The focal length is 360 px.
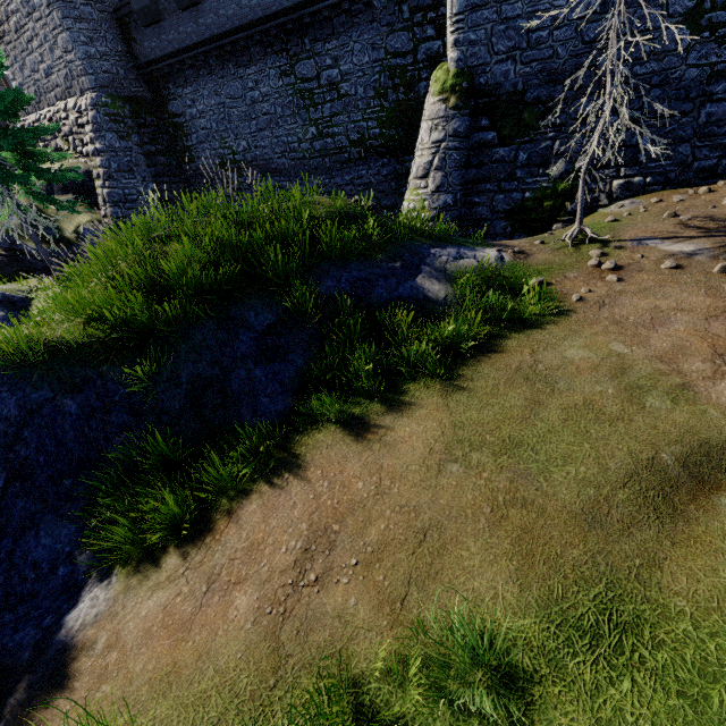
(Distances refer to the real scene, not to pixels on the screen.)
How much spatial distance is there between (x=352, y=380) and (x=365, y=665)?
4.33 metres

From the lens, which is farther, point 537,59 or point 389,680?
point 537,59

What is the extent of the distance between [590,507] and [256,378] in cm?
554

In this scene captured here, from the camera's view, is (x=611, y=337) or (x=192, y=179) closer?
(x=611, y=337)

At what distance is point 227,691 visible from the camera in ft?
12.1

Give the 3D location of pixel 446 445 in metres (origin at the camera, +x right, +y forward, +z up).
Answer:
(1.26, 5.48, -1.24)

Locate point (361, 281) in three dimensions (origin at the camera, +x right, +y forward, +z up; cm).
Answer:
(-4, 815, 182)

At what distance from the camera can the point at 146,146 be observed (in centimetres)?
2238

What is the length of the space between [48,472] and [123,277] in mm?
3830

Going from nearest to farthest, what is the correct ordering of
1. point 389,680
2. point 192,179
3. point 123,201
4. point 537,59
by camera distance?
point 389,680 → point 537,59 → point 123,201 → point 192,179

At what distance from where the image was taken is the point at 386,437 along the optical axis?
19.3 feet

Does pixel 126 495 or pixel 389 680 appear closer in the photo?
pixel 389 680

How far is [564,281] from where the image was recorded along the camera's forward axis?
337 inches

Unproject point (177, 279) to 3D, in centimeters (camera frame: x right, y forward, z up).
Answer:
(-363, 710, 163)

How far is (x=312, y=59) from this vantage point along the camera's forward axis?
1756 centimetres

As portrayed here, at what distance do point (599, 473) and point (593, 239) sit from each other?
7987mm

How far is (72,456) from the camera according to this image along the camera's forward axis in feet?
19.9

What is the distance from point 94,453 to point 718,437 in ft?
30.3

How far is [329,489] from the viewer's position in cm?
529

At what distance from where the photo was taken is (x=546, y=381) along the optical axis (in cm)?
609

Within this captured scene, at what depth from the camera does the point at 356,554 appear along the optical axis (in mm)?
4566

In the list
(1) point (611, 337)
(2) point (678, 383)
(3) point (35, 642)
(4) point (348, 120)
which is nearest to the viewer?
(3) point (35, 642)

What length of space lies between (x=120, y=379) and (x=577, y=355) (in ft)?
26.5
